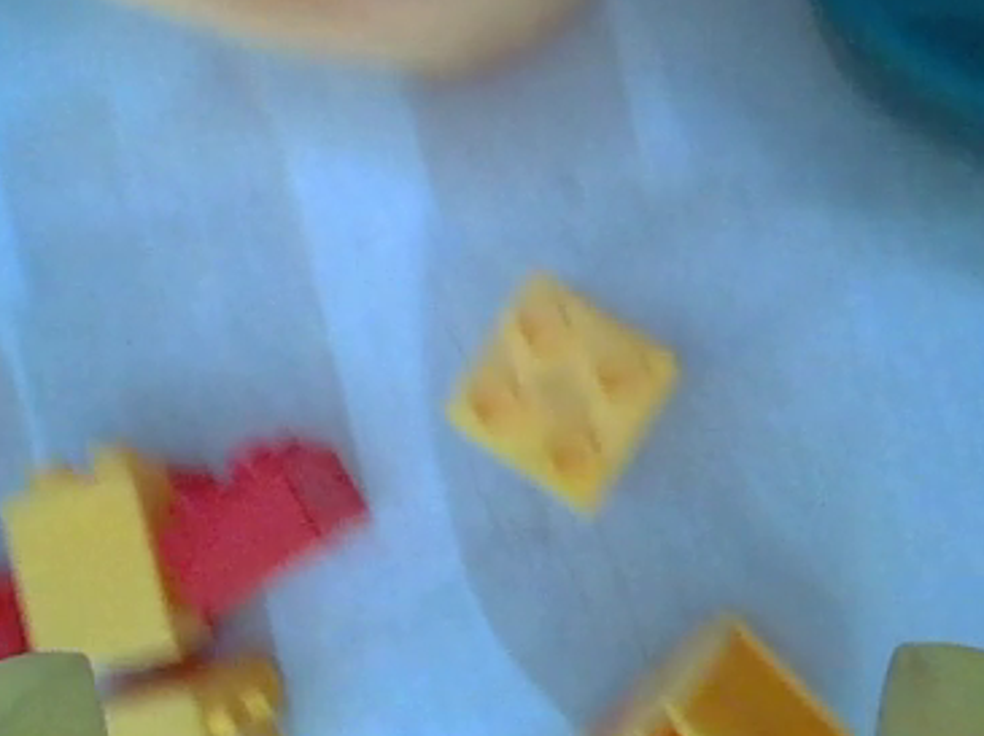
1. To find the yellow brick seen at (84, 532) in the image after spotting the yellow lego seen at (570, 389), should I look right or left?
Left.
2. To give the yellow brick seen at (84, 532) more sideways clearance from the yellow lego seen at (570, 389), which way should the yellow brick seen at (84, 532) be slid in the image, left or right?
Left.
